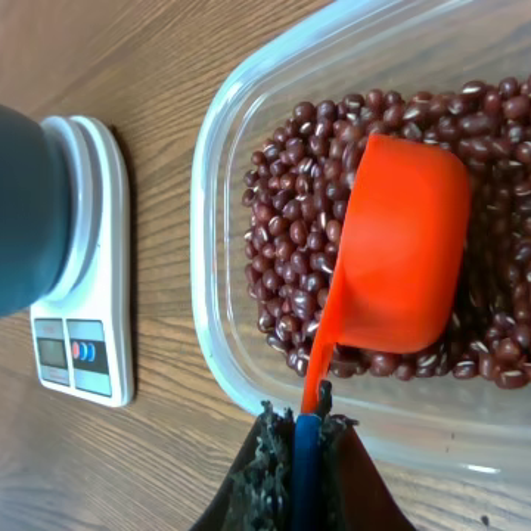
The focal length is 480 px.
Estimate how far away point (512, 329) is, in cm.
13.8
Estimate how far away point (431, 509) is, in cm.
18.5
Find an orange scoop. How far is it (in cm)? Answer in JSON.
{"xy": [391, 289], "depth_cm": 11.8}
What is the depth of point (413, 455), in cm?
19.1
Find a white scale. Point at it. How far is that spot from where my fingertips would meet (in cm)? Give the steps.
Where the fingertips would meet: pixel (316, 439), depth ≈ 9.5 cm
White scale: pixel (80, 323), depth ≈ 35.7 cm
Ahead = object depth − fingertip depth = 35.7 − 9.5 = 26.2 cm
Right of the fingertips ≈ -17.7 cm
Down from the fingertips ≈ 1.0 cm
Straight-line distance = √(ahead² + right² + down²) = √(26.2² + (-17.7)² + 1.0²) = 31.6 cm
